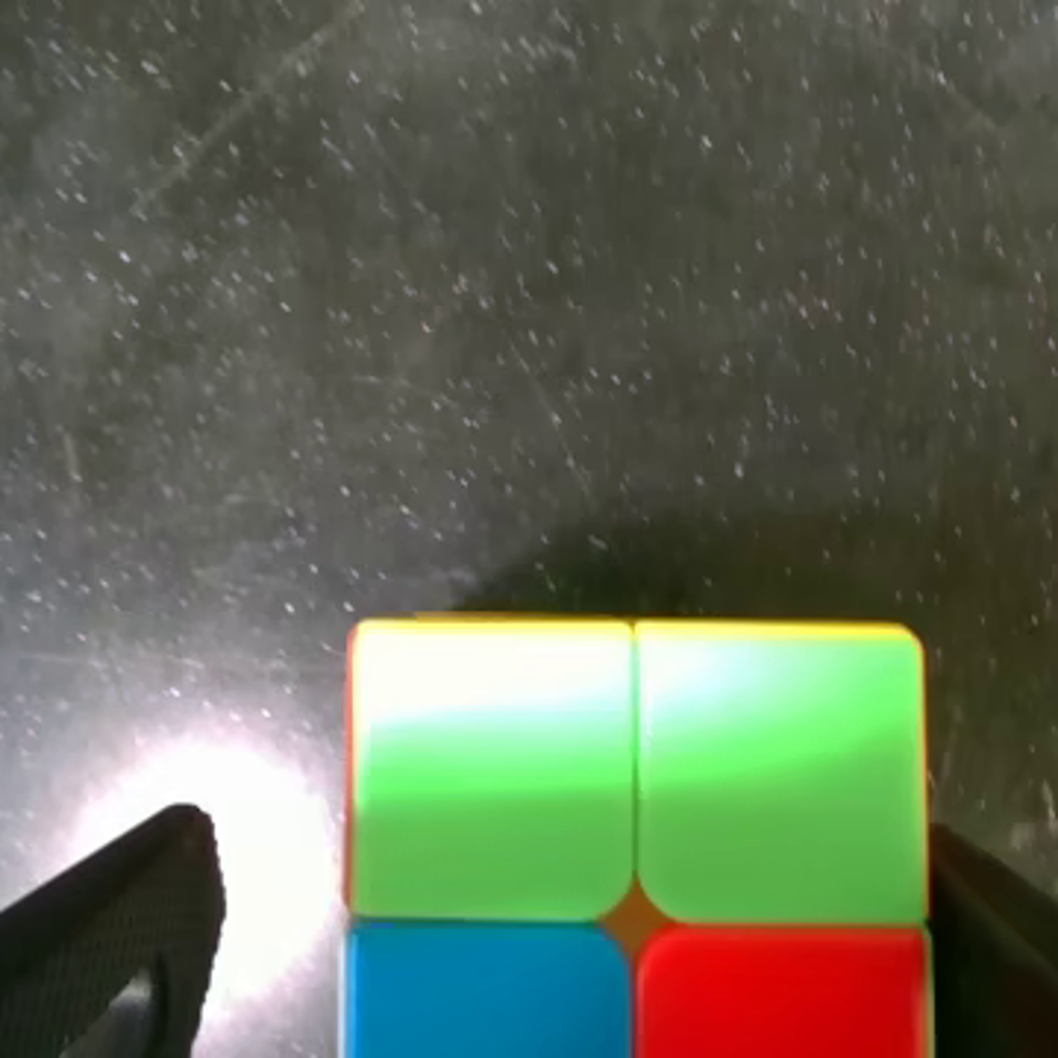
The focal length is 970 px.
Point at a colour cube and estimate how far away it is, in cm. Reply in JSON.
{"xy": [639, 871], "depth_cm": 8.0}
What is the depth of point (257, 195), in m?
0.140
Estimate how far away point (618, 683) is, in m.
0.083
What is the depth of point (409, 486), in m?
0.135
